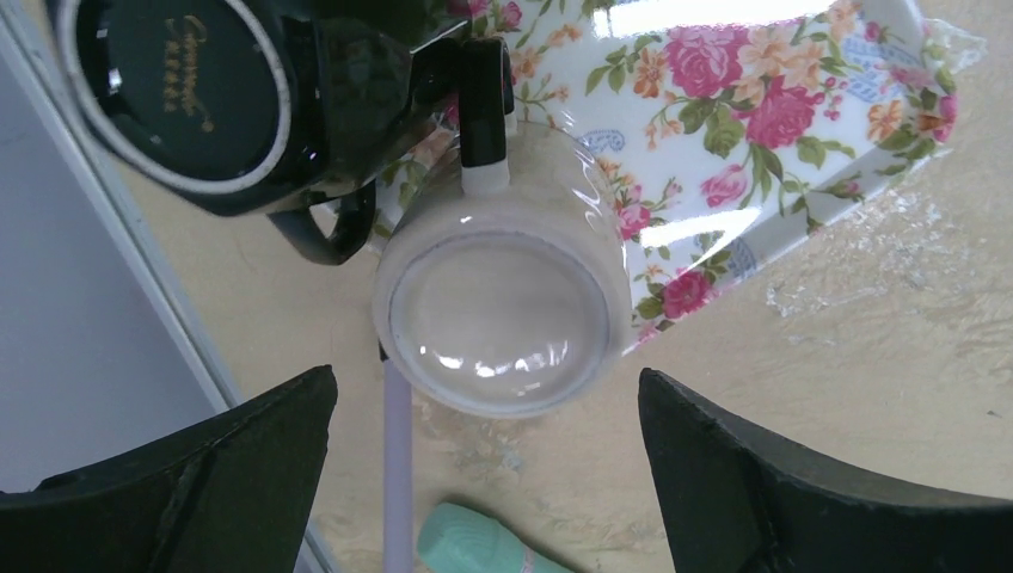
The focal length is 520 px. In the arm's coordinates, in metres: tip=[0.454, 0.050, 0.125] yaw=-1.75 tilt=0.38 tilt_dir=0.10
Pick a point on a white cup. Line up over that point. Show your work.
White cup: pixel (502, 310)
Going straight down, the gripper lands at: (493, 346)
Error right in the image ≈ 0.003 m
Error up in the image ≈ 0.013 m
Image right, in the arm's axes = (cos(yaw), sin(yaw)) = (cos(-1.75), sin(-1.75)) = (-0.178, -0.984)
Image up, in the arm's axes = (-sin(yaw), cos(yaw)) = (0.984, -0.178)
Move = error right * image right + error up * image up = 0.003 * (-0.178, -0.984) + 0.013 * (0.984, -0.178) = (0.012, -0.005) m
Target = tip + move = (0.454, 0.050) + (0.012, -0.005) = (0.466, 0.045) m
Length of the move = sqrt(0.012^2 + (-0.005)^2) = 0.013 m
Lined up to begin with (within 0.02 m)? 0.013 < 0.02, so yes
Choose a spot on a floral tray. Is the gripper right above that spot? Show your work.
Floral tray: pixel (765, 108)
Going straight down, the gripper lands at: (493, 346)
Error right in the image ≈ 0.096 m
Error up in the image ≈ 0.062 m
Image right, in the arm's axes = (cos(yaw), sin(yaw)) = (cos(-1.75), sin(-1.75)) = (-0.178, -0.984)
Image up, in the arm's axes = (-sin(yaw), cos(yaw)) = (0.984, -0.178)
Move = error right * image right + error up * image up = 0.096 * (-0.178, -0.984) + 0.062 * (0.984, -0.178) = (0.044, -0.106) m
Target = tip + move = (0.454, 0.050) + (0.044, -0.106) = (0.498, -0.056) m
Length of the move = sqrt(0.044^2 + (-0.106)^2) = 0.115 m
Lined up (within 0.02 m)? 0.115 >= 0.02, so no
